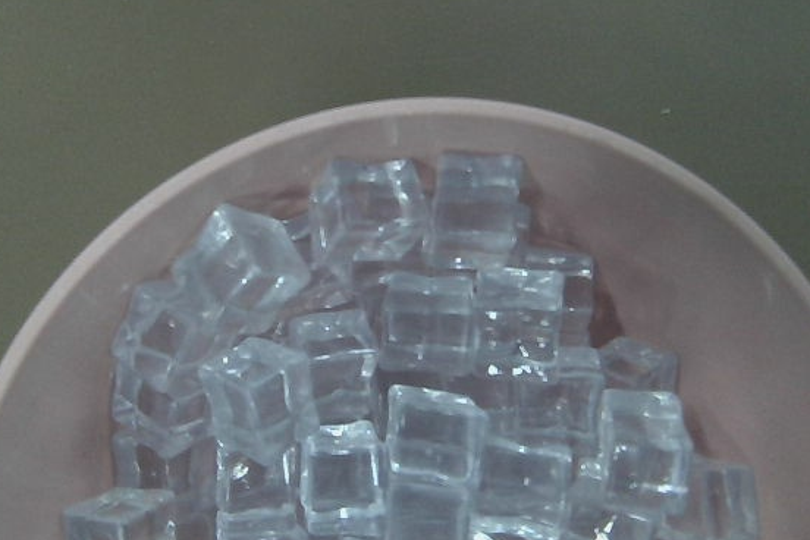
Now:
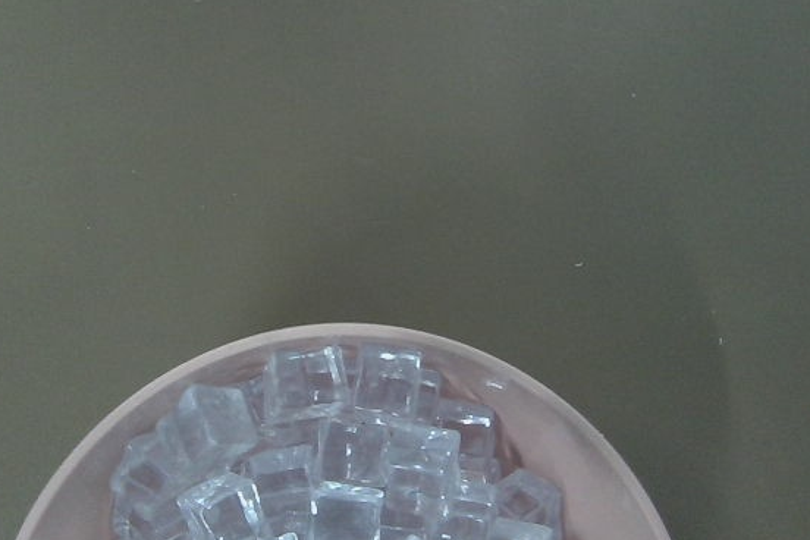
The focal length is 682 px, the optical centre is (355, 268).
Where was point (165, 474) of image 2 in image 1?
[185, 331]
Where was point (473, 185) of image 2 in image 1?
[535, 17]
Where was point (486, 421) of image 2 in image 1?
[586, 272]
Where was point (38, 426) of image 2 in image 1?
[8, 314]
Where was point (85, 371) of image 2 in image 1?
[66, 246]
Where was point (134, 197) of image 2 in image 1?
[121, 31]
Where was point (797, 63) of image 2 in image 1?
out of view
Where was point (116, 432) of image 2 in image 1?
[122, 258]
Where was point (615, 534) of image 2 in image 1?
[767, 393]
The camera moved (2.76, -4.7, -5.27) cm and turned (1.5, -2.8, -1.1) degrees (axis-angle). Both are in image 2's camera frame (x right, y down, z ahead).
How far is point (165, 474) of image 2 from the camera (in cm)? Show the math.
Same point in image 1: (185, 331)
Lens distortion: small
Corrected for the turn = (185, 331) rotated by (-1.5, 2.8, 1.1) degrees = (218, 345)
Disparity in y = 345 - 474 = -129 px
Pixels from centre = 345 - 268 = 77 px
Depth = (focal length * move down - pixels from centre * move ahead) / disparity = (682 * (-4.7) - 77 * (-5.27)) / (-129) = (-3205.4 - (-405.79)) / (-129) = -2799.61 / (-129) = 21.7 cm
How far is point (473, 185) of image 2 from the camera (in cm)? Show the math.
Same point in image 1: (535, 17)
Lens distortion: small
Corrected for the turn = (535, 17) rotated by (-1.5, 2.8, 1.1) degrees = (574, 37)
Disparity in y = 37 - 185 = -148 px
Pixels from centre = 37 - 268 = -231 px
Depth = (focal length * move down - pixels from centre * move ahead) / disparity = (682 * (-4.7) - (-231) * (-5.27)) / (-148) = (-3205.4 - 1217.37) / (-148) = -4422.77 / (-148) = 29.9 cm
